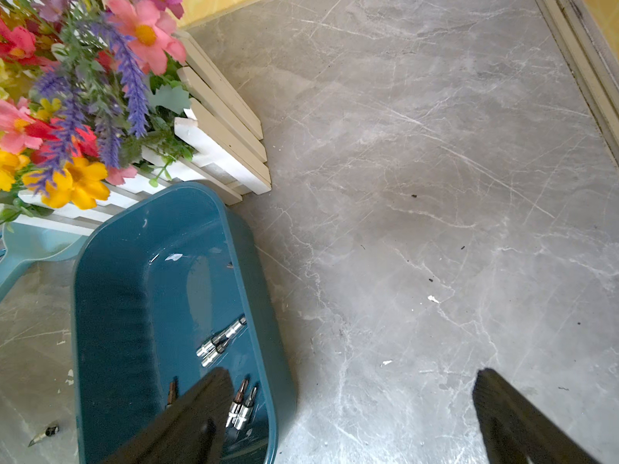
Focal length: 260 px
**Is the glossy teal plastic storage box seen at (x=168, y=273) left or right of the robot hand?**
left

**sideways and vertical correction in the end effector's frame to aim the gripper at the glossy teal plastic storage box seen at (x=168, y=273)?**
8.2 in left / 3.3 in down

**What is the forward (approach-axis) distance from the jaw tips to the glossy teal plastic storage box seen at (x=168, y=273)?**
about 7.2 in

